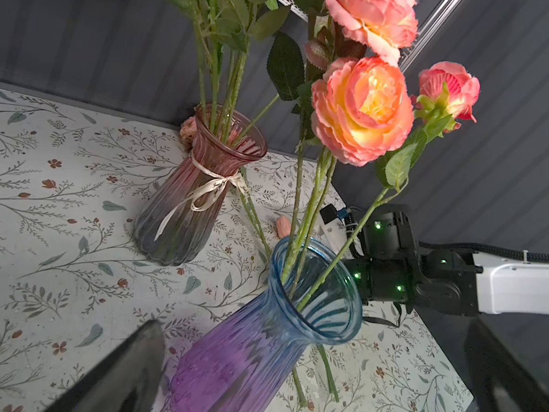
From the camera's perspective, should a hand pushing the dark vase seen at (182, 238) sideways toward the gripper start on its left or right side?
left
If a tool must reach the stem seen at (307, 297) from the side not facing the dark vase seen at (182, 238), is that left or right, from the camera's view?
right
